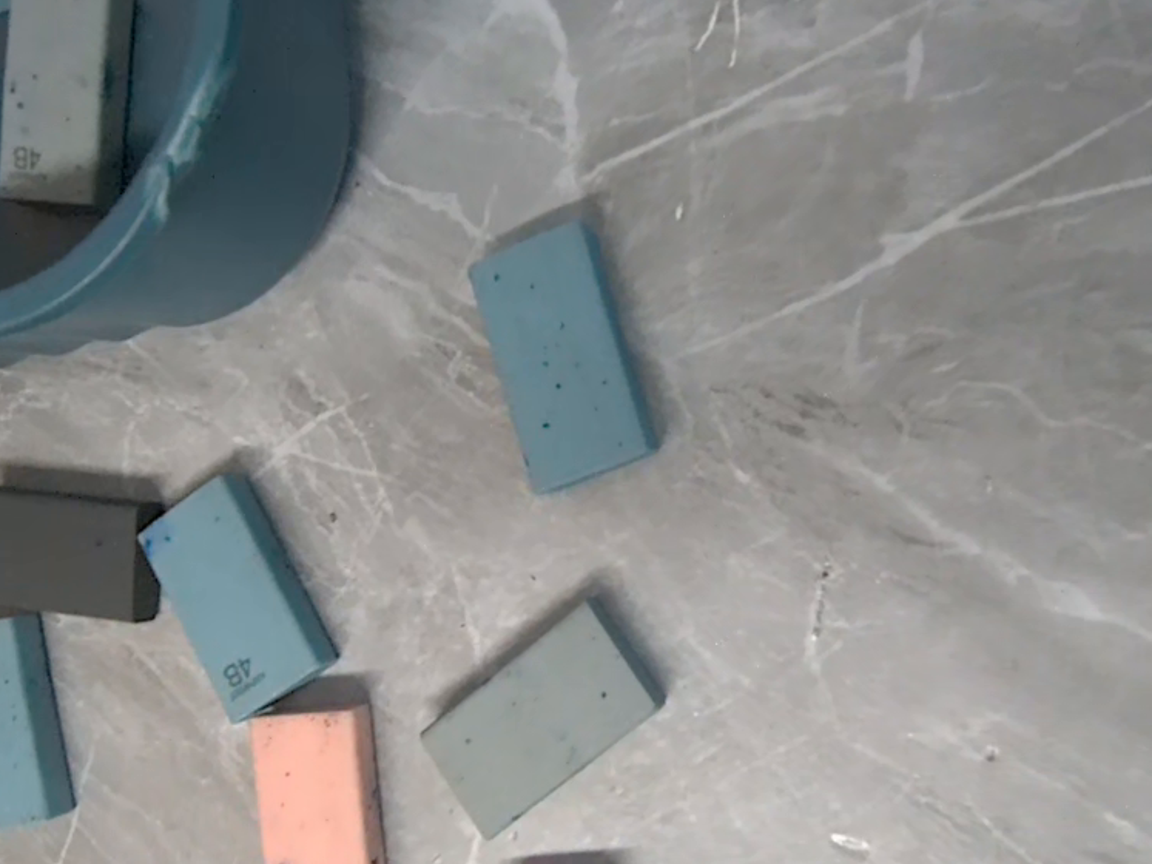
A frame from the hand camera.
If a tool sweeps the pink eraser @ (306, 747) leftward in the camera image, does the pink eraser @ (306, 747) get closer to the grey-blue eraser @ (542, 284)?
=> No
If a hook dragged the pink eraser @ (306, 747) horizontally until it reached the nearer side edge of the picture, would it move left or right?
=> Left
